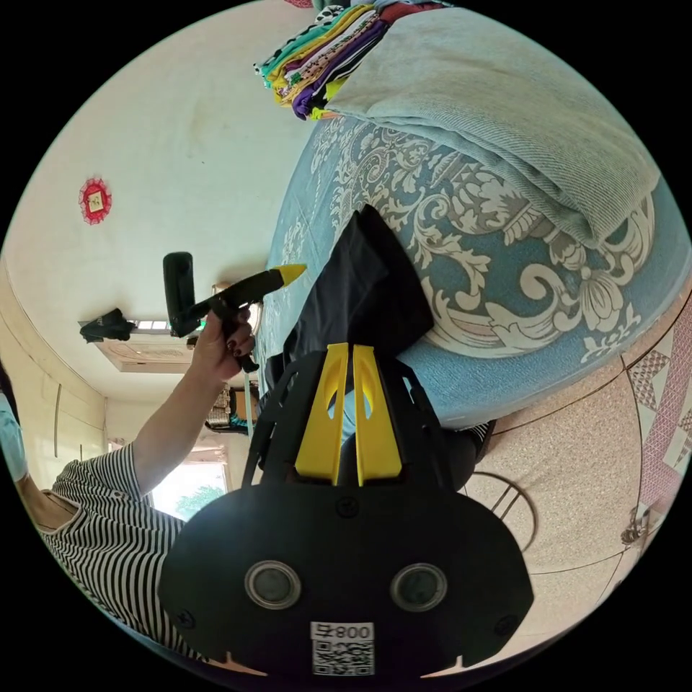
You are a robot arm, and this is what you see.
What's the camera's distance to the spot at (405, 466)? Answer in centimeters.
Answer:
6.0 centimeters
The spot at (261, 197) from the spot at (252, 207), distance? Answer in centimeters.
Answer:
6.3 centimeters
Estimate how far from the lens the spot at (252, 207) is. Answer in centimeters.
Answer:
70.7 centimeters
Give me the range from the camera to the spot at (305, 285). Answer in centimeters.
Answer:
39.7 centimeters
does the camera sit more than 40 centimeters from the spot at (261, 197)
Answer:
yes
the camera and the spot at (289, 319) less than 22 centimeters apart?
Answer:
no
